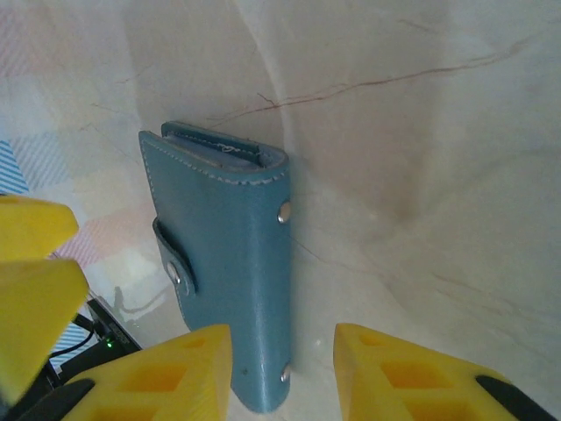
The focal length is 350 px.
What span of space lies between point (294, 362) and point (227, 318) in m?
0.041

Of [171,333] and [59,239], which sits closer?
[59,239]

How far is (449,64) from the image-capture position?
66 mm

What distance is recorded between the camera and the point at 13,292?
0.095 metres

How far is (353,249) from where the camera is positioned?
0.101 meters

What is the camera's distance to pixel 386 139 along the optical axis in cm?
8.1

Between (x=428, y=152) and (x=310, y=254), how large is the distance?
2.11 inches

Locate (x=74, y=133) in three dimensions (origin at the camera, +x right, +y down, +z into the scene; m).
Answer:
(-0.149, -0.057, 0.252)

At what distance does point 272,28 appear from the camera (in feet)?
0.303

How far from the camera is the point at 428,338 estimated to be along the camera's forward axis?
94mm

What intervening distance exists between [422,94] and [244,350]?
0.104 metres

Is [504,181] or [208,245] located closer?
[504,181]

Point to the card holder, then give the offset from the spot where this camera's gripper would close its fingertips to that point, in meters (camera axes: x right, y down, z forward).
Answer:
(229, 264), offset (-0.017, -0.018, 0.019)

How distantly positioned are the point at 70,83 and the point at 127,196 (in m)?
0.080

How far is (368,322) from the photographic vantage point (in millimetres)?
108

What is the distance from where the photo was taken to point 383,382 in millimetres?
61

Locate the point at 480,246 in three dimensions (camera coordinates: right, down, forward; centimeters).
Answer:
(4.5, 0.8, 7.5)

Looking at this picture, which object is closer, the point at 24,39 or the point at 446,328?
the point at 446,328
